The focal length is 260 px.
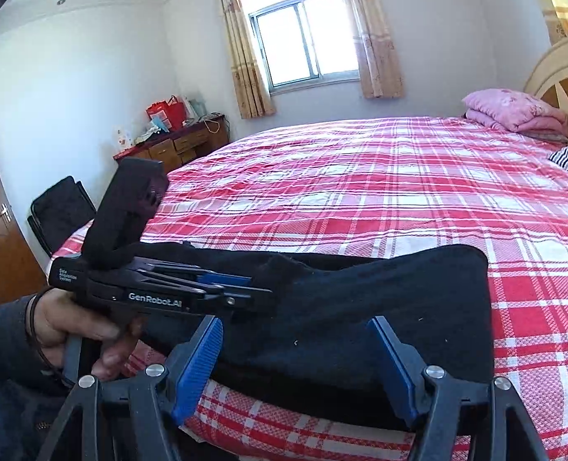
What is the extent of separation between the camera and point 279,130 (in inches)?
58.73

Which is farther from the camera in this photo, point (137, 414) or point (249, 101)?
point (249, 101)

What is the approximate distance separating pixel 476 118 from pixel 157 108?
2.663 metres

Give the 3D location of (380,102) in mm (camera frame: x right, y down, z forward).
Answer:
(831, -1144, 1927)

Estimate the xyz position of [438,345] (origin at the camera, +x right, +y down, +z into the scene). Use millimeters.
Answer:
(74, 53, 96)

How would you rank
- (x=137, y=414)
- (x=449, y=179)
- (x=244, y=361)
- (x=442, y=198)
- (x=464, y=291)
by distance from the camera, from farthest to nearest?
(x=449, y=179)
(x=442, y=198)
(x=244, y=361)
(x=464, y=291)
(x=137, y=414)

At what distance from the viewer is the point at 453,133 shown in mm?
745

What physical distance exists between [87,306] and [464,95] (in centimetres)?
247.4

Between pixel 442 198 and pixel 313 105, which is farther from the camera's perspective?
pixel 313 105

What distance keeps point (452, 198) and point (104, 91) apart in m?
2.840

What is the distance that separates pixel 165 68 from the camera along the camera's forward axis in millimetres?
2353

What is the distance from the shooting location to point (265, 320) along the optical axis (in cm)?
17.5

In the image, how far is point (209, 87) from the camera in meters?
2.506

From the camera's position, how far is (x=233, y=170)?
76.6 cm

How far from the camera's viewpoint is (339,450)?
0.094 meters

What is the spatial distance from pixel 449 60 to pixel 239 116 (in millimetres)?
2169

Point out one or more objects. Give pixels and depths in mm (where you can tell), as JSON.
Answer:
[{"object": "folded pink blanket", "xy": [515, 109]}, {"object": "black chair", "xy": [62, 210]}, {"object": "wooden dresser", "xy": [179, 144], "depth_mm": 2128}, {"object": "pants", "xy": [394, 318]}]

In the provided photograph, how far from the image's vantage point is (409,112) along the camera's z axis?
6.072ft
